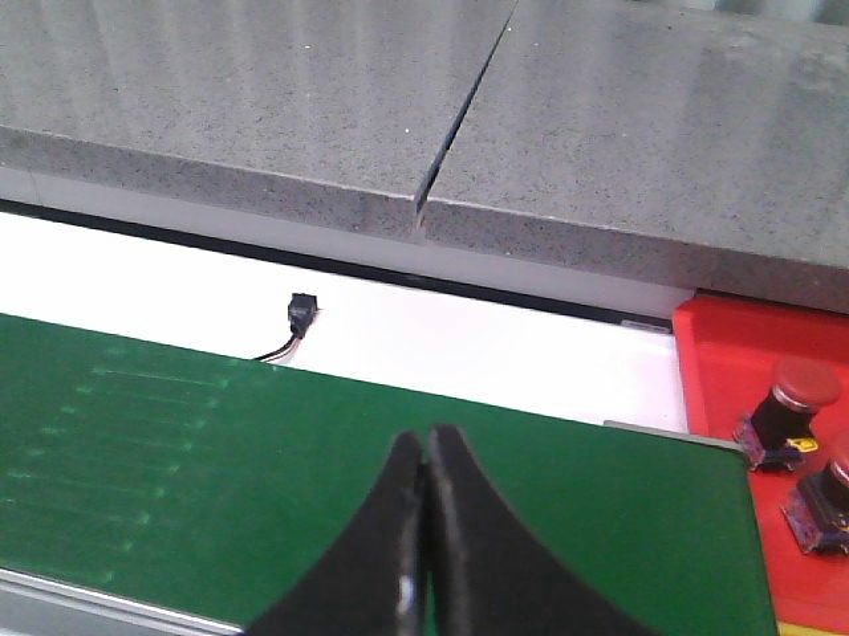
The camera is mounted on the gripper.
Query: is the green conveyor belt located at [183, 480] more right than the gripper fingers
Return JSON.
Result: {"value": false}
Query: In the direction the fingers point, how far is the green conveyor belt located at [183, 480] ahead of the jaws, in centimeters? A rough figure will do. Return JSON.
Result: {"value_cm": 18}
